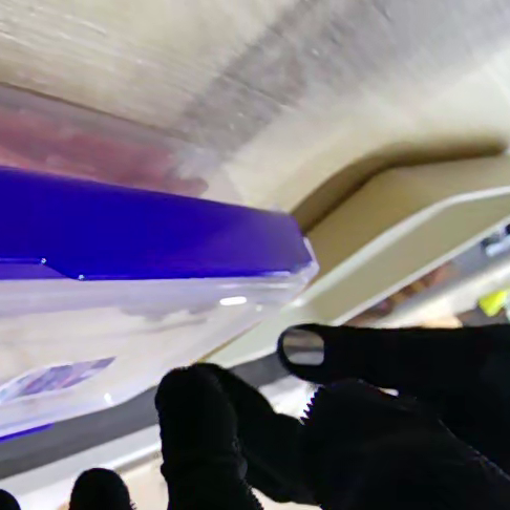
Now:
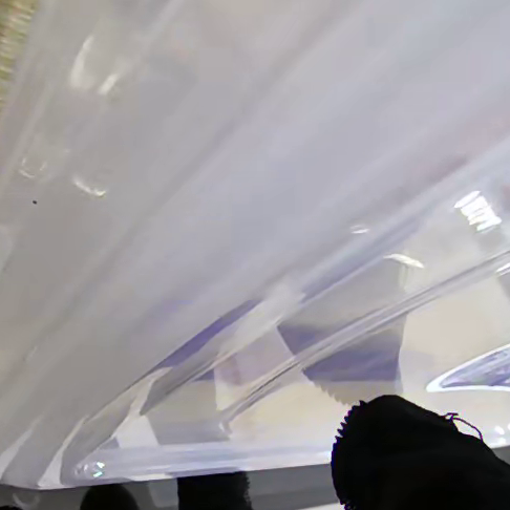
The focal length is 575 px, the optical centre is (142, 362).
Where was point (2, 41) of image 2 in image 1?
out of view
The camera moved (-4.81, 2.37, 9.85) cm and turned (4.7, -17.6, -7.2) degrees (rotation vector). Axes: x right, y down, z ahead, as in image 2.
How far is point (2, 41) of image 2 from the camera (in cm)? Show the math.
Same point in image 1: out of view, so can't triangulate
Depth ~ 10.6 cm
